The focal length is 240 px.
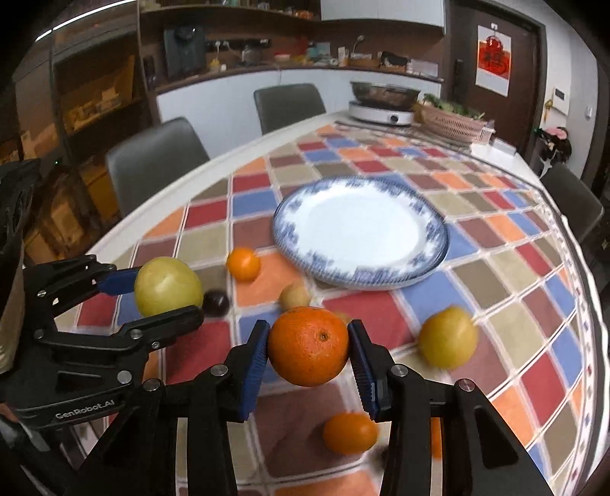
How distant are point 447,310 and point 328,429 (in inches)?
4.67

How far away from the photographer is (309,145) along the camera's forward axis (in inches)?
20.29

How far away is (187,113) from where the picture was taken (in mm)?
771

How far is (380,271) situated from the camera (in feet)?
0.724

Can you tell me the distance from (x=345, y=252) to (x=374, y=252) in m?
0.032

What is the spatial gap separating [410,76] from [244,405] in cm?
207.9

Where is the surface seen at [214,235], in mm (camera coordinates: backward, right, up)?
(-290, -123, 36)

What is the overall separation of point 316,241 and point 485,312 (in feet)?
0.672

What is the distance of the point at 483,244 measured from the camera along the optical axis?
0.259 meters

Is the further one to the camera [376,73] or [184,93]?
[376,73]

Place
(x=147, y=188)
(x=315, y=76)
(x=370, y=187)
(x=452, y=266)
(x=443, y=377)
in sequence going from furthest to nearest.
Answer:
(x=315, y=76) → (x=147, y=188) → (x=370, y=187) → (x=452, y=266) → (x=443, y=377)

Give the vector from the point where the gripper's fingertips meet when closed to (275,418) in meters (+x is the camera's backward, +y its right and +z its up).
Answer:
(-0.013, -0.025, -0.076)

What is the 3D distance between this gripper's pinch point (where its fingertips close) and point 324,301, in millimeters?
85

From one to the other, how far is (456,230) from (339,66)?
6.641 feet

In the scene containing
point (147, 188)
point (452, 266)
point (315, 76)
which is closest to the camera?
point (452, 266)

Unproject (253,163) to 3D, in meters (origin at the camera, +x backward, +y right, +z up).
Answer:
(-0.449, -0.115, 0.206)

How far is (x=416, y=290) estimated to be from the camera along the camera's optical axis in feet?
0.709

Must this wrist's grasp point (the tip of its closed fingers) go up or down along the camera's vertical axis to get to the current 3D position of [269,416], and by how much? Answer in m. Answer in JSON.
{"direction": "down", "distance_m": 0.075}

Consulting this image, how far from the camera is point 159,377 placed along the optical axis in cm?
16.0

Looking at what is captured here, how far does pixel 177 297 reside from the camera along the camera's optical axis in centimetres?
12.0

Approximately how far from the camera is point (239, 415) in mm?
62

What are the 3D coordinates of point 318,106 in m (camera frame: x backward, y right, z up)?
(-0.915, 0.046, 0.725)

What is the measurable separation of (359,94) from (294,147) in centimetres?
42.7

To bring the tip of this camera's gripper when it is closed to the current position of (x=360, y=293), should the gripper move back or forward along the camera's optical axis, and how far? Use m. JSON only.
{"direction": "forward", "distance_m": 0.088}

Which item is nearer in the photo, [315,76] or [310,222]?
[310,222]

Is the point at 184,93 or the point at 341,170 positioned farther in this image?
the point at 184,93

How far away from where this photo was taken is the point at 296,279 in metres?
0.233
